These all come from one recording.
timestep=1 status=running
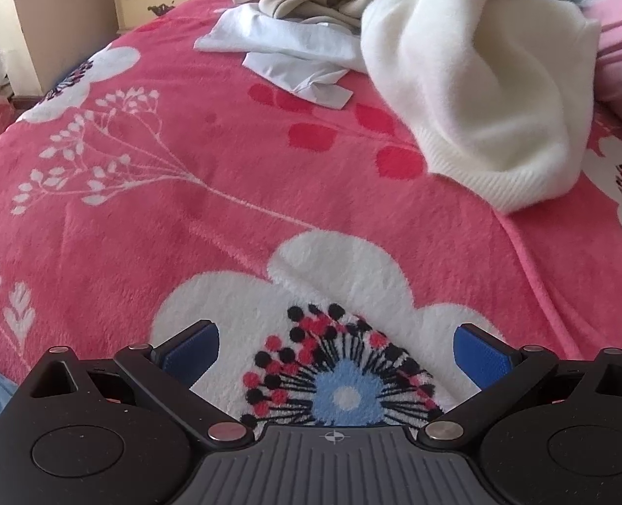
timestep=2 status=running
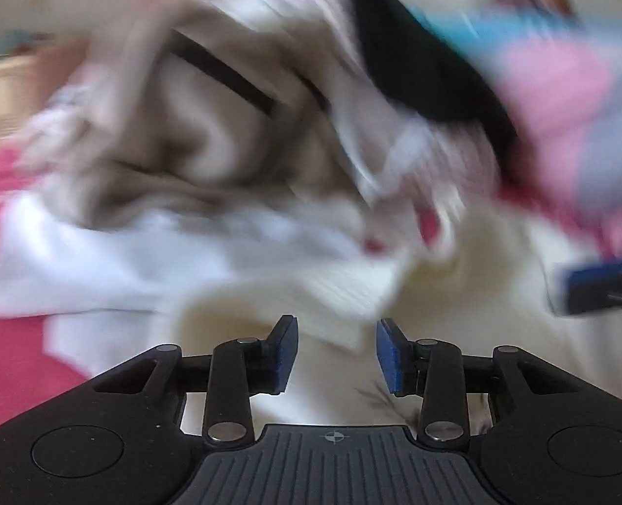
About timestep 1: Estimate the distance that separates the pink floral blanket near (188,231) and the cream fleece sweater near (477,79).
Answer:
0.264 meters
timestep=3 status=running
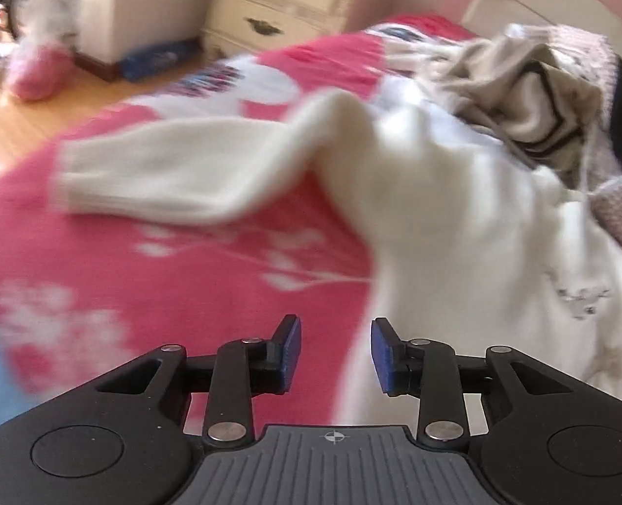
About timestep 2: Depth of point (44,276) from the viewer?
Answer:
0.229 meters
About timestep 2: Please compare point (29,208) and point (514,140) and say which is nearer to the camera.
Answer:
point (29,208)
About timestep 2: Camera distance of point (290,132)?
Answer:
0.307 meters
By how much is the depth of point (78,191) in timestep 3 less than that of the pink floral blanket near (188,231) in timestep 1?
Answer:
0.047 meters
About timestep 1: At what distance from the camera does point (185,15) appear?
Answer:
0.487 meters
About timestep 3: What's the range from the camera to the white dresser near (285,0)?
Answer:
0.962 meters
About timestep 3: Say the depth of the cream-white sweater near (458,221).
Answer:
0.295 meters
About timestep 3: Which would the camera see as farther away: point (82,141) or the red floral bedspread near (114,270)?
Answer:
point (82,141)
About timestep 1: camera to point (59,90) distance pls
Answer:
0.356 meters
